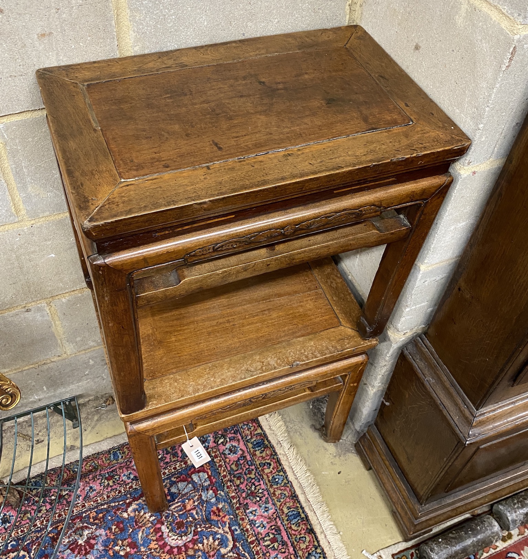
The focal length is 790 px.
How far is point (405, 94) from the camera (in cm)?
121.5
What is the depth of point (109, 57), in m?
1.262
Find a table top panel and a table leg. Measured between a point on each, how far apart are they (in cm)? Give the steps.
Table top panel: pixel (234, 126), depth ≈ 113.3 cm
Table leg: pixel (399, 264), depth ≈ 129.2 cm
Difference in the image plane ≈ 32.8 cm
Depth difference = 129.2 - 113.3 = 15.9 cm
Straight-line distance = √(difference in the image plane² + depth difference²) = √(32.8² + 15.9²) = 36.5 cm
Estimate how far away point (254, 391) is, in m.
1.444
